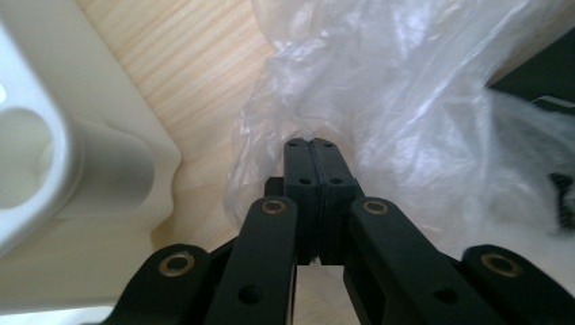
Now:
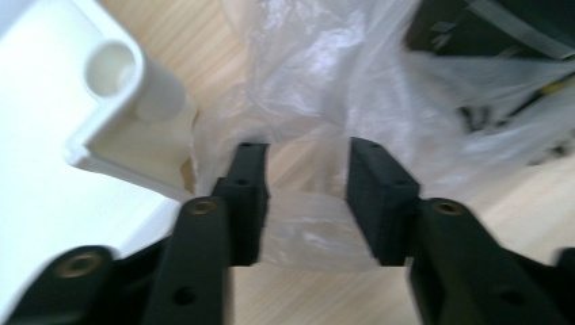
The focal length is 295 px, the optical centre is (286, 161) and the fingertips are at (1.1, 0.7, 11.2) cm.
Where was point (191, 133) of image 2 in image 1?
[170, 191]
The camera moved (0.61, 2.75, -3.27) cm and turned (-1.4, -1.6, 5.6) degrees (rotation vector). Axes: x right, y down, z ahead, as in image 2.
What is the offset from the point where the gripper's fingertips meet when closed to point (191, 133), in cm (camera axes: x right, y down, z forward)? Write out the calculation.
In image 1: (170, 191)
Lens distortion: small
With the camera's turn undone = (170, 191) rotated by (1.4, 1.6, -5.6) degrees = (183, 194)
Parallax in y = 194 - 133 = 61 px
Pixels from centre = 194 - 161 = 33 px
Depth = (focal length * move down - pixels from centre * move ahead) / parallax = (295 * 2.75 - 33 * (-3.27)) / 61 = (811.25 - (-107.91)) / 61 = 919.16 / 61 = 15.1 cm
Right of the camera = (x - centre x) * depth / focal length = (191 - 286) * 15.1 / 295 = -4.9 cm
Down from the camera = (y - centre y) * depth / focal length = (133 - 161) * 15.1 / 295 = -1.4 cm
From the fingertips = (right, down, depth) - fingertips = (-4.9, -1.4, 15.1) - (1.1, 0.7, 11.2) = (-6.0, -2.1, 3.9) cm
If I closed now, would that point be between the fingertips? no
